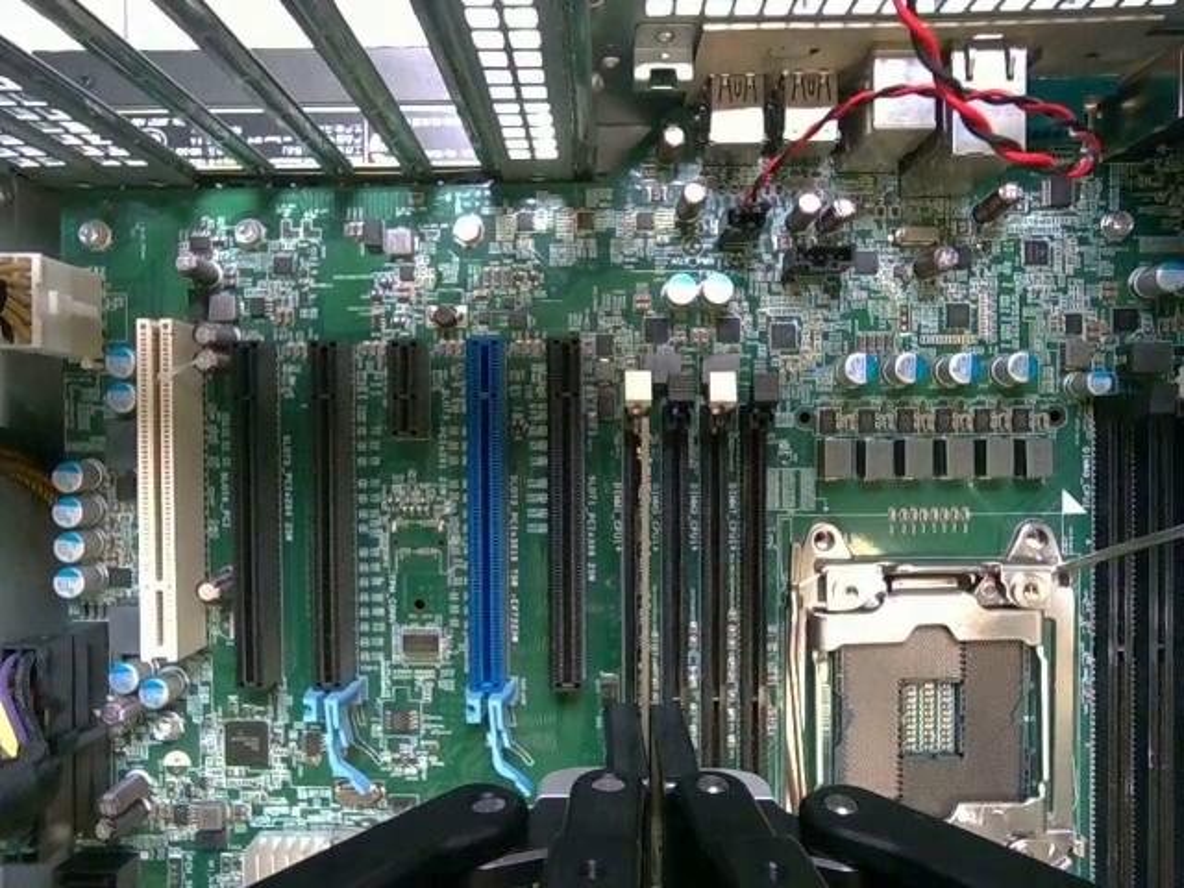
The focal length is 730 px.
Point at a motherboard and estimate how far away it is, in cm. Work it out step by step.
Position in the image: (478, 463)
Edge pixels: (75, 525), (1098, 509)
Size in pixels = sqrt((1098 - 75)^2 + (525 - 509)^2) = 1023 px
True size ≈ 27.2 cm
Depth = focal length * true size / size in pixels = 730 * 27.2 / 1023 = 19.4 cm
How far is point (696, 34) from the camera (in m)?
0.160
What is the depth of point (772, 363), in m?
0.194
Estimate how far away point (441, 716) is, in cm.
19.6
